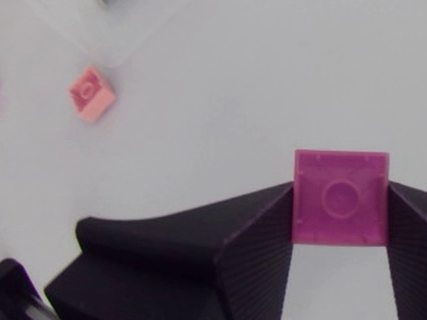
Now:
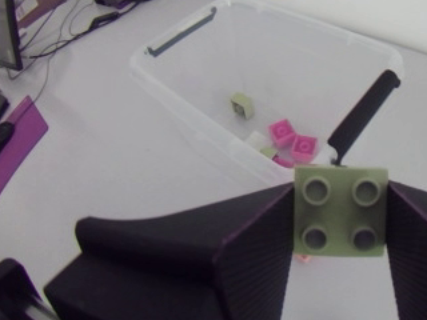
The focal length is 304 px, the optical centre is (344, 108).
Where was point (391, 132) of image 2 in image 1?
out of view
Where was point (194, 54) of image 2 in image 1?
out of view
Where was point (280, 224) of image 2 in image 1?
on the gripper
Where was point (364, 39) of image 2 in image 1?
out of view
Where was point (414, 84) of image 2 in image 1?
out of view
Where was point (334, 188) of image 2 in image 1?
moved
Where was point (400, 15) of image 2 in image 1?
out of view
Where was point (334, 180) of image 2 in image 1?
moved
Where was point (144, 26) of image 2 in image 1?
out of view
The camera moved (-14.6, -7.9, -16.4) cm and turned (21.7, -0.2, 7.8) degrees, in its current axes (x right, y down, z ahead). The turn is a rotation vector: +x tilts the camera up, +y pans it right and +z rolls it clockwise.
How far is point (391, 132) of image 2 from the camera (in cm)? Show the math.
In image 1: out of view, so can't triangulate
Depth by eye ≈ 47.0 cm
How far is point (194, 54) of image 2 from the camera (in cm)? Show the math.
In image 1: out of view, so can't triangulate
Depth by eye ≈ 38.9 cm
